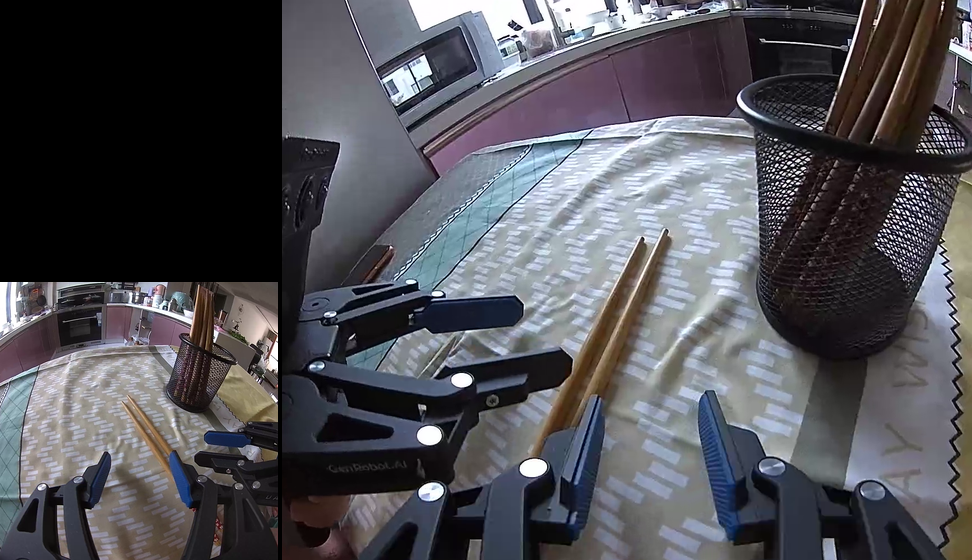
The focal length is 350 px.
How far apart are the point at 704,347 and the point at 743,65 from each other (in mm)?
2402

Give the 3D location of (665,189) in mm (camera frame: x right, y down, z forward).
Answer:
(28, -68, 251)

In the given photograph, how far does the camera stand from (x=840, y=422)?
10.7 cm

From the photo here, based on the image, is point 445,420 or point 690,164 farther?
point 690,164

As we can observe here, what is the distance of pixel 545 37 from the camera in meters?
1.271

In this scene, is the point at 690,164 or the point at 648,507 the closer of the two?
the point at 648,507

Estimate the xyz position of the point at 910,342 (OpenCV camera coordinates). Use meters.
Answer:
(0.130, 0.025, 0.117)

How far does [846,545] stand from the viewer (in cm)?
5.0

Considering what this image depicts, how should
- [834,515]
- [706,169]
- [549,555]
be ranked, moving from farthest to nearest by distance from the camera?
[706,169] > [549,555] > [834,515]

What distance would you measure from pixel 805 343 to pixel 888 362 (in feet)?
0.138

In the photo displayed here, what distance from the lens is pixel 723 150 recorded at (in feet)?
0.909

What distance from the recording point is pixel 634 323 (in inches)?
6.78

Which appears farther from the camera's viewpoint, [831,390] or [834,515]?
[831,390]

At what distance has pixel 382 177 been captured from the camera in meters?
0.488

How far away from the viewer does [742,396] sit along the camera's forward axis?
0.423 ft

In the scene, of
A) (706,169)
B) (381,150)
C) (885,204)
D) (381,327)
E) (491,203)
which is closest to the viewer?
(885,204)

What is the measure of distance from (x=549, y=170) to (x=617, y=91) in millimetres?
935

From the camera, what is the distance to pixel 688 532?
97 mm

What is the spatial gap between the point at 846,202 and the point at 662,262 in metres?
0.125

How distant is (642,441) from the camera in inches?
5.02

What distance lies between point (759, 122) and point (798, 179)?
2.1 centimetres

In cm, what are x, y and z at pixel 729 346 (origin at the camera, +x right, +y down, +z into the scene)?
(4.6, 2.9, 14.8)

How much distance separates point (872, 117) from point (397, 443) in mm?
196
